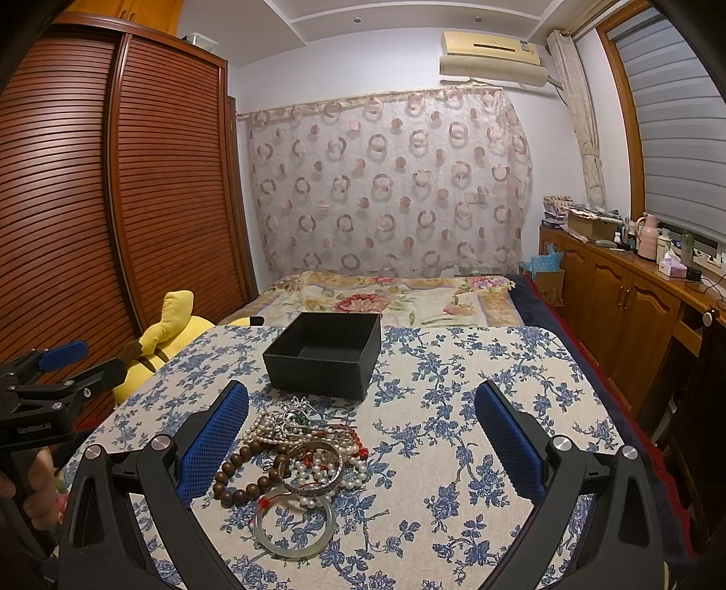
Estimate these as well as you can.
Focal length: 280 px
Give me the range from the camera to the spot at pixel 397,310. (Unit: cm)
121.8cm from the camera.
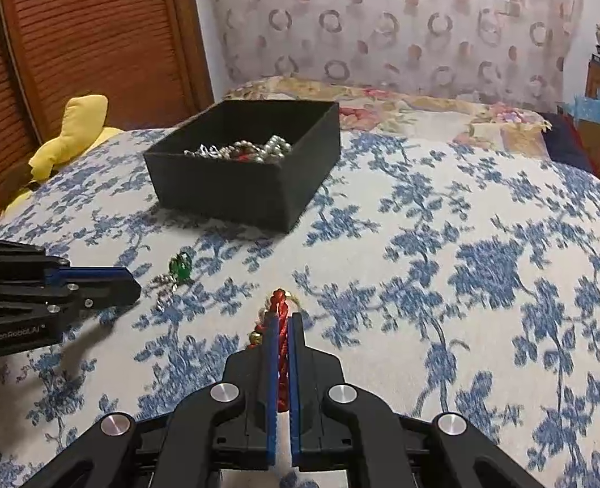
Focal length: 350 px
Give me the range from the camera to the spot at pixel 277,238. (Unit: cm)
24.7cm from the camera.
